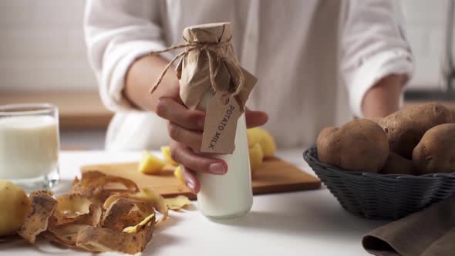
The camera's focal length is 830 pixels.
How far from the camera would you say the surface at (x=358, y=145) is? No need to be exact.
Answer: 78 cm
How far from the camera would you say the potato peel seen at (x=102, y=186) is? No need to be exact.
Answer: 90 cm
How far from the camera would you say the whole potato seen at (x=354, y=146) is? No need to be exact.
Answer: 78 cm
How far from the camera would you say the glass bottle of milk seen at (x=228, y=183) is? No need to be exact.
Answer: 81 cm
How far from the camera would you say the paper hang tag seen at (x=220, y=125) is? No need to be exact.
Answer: 78 cm
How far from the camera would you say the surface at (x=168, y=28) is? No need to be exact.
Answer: 126 cm
